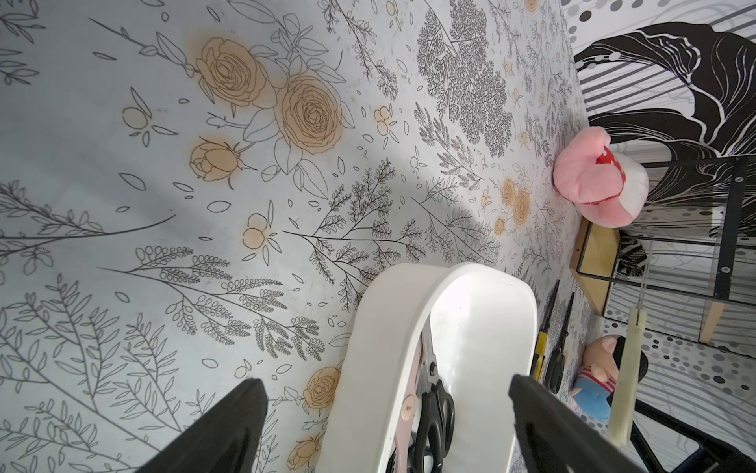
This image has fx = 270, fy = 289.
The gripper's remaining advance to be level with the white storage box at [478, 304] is 5 inches.
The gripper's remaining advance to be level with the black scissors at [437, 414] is 3 inches.
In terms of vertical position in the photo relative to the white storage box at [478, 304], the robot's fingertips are further down.
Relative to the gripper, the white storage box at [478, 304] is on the right.
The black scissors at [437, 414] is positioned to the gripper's right.
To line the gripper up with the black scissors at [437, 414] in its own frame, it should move 2 inches to the right and 5 inches down.
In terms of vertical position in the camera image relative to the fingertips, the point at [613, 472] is further down.
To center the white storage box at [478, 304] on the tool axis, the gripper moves 4 inches to the right and 3 inches down.
